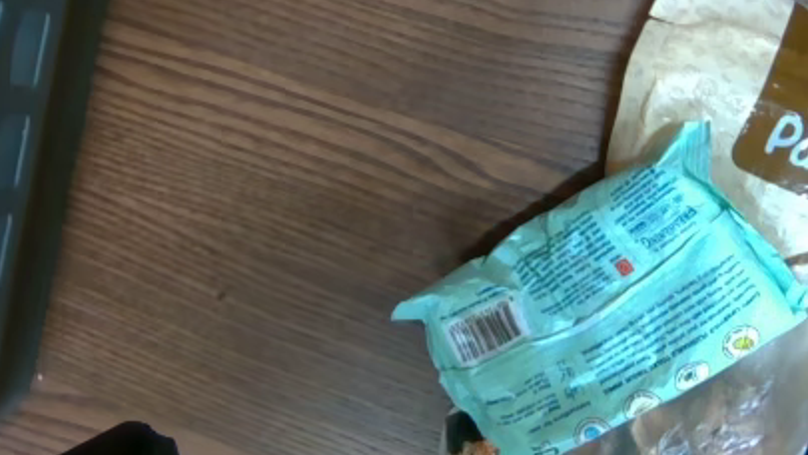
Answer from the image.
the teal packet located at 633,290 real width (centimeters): 7.4
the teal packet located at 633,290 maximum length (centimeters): 11.6
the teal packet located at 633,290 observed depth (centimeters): 21.4
